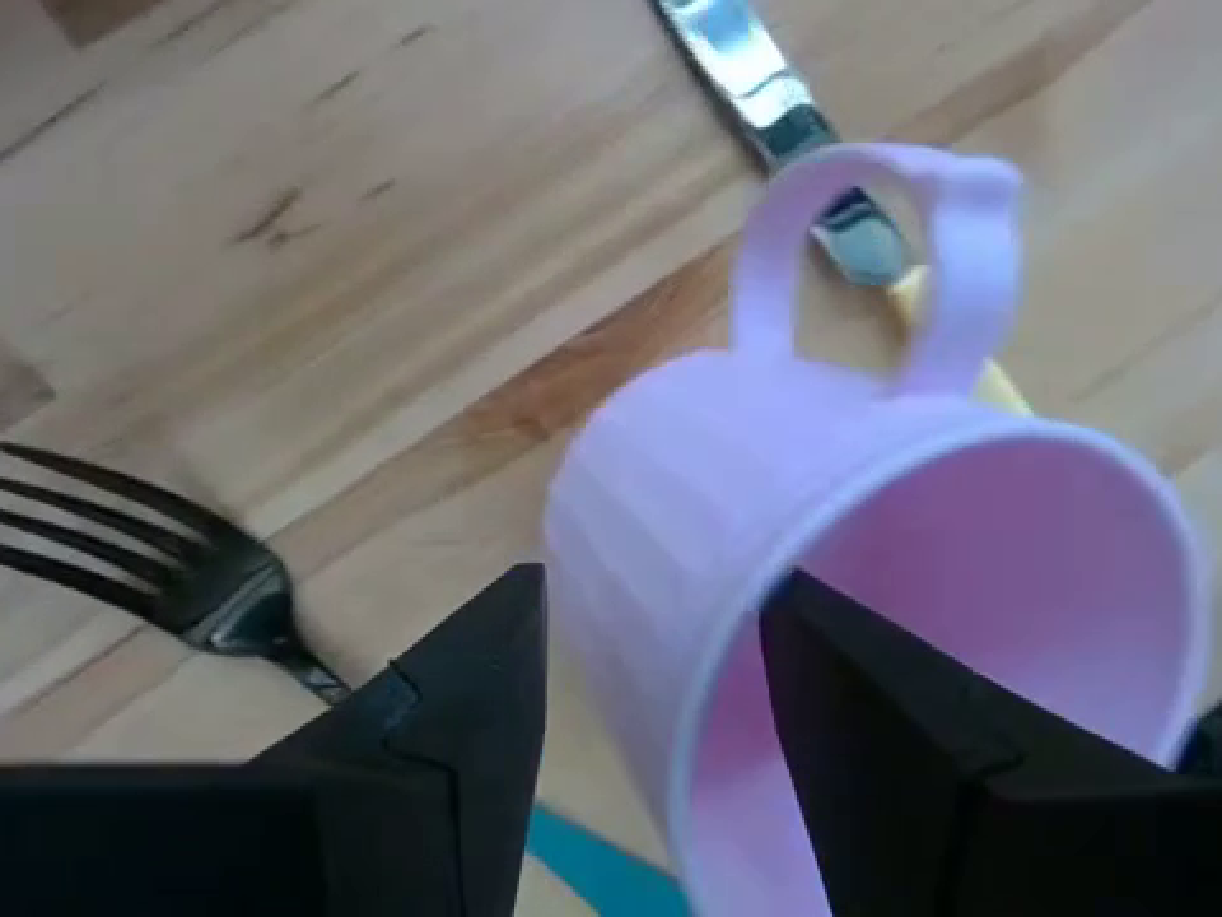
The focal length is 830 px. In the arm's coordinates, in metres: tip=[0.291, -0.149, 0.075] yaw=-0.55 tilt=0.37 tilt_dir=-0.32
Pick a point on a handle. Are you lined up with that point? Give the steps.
Handle: pixel (961, 189)
Where the gripper would land: (513, 465)
Gap right in the image ≈ 0.034 m
Gap up in the image ≈ 0.052 m
Image right, in the arm's axes = (cos(yaw), sin(yaw)) = (cos(-0.55), sin(-0.55)) = (0.853, -0.523)
Image up, in the arm's axes = (-sin(yaw), cos(yaw)) = (0.523, 0.853)
Move = gap right * image right + gap up * image up = 0.034 * (0.853, -0.523) + 0.052 * (0.523, 0.853) = (0.056, 0.027) m
New position = tip + move = (0.291, -0.149) + (0.056, 0.027) = (0.347, -0.122) m
Distance to move = sqrt(0.056^2 + 0.027^2) = 0.062 m
Lined up (within 0.02 m)? 0.062 >= 0.02, so no
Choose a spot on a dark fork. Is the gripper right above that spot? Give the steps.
Dark fork: pixel (210, 594)
Where the gripper would land: (513, 465)
Gap right in the image ≈ -0.064 m
Gap up in the image ≈ -0.023 m
Image right, in the arm's axes = (cos(yaw), sin(yaw)) = (cos(-0.55), sin(-0.55)) = (0.853, -0.523)
Image up, in the arm's axes = (-sin(yaw), cos(yaw)) = (0.523, 0.853)
Move = gap right * image right + gap up * image up = -0.064 * (0.853, -0.523) + (-0.023) * (0.523, 0.853) = (-0.067, 0.014) m
New position = tip + move = (0.291, -0.149) + (-0.067, 0.014) = (0.224, -0.135) m
Distance to move = sqrt((-0.067)^2 + 0.014^2) = 0.068 m
Lined up (within 0.02 m)? 0.068 >= 0.02, so no
